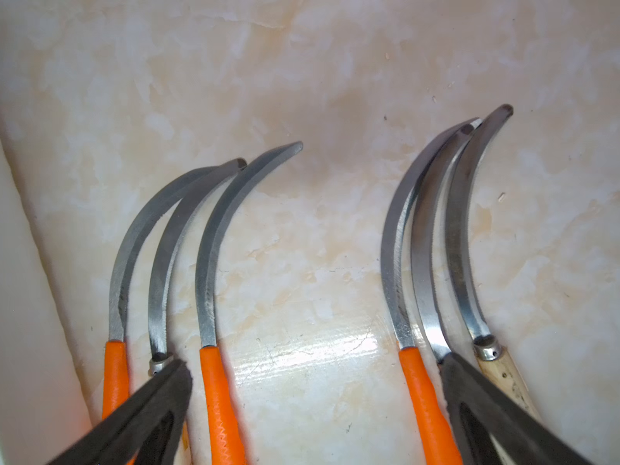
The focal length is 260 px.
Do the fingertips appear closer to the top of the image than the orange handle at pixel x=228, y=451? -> yes
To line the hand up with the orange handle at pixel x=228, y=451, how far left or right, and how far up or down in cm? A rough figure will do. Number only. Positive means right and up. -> (-7, -15)
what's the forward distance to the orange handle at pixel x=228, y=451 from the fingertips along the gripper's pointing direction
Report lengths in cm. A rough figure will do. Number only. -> 5
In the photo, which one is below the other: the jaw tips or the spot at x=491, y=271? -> the jaw tips
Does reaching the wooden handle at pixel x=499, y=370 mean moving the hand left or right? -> right
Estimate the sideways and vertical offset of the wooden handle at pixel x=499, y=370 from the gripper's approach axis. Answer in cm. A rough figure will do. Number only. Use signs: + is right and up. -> (13, -8)
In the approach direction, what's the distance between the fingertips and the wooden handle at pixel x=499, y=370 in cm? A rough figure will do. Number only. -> 6
